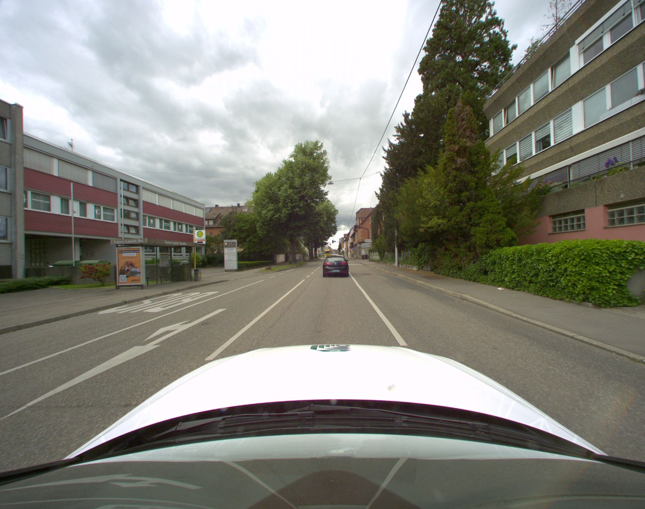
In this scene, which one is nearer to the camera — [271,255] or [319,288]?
[319,288]

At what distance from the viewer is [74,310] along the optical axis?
7.97 m

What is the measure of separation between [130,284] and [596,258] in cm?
1736

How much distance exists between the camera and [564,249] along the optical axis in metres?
6.37

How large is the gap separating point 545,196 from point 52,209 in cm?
3213

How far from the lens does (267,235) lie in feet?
128

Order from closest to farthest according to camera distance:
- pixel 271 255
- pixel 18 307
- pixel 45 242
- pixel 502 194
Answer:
pixel 18 307 < pixel 502 194 < pixel 45 242 < pixel 271 255

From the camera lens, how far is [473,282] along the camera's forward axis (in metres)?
10.1

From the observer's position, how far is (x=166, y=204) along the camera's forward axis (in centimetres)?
3179

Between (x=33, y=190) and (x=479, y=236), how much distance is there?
29.1m

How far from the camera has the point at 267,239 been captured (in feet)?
124

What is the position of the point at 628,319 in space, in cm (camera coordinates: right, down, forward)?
(591, 130, 472)

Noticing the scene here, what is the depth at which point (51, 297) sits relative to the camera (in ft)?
34.1

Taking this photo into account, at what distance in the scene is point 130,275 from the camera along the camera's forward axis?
11907 mm

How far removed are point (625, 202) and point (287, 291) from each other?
1201cm

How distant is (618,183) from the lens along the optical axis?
763cm

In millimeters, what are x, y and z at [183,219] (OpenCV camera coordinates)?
(-20908, -4862, 35230)

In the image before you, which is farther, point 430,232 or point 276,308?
point 430,232

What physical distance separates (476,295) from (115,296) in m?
13.8

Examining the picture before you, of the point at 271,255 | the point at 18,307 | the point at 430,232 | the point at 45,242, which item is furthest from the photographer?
the point at 271,255

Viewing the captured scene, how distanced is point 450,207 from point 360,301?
20.5ft

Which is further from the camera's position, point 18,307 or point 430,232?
point 430,232

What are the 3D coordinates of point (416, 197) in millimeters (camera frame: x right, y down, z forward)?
(4358, -2668, 11786)
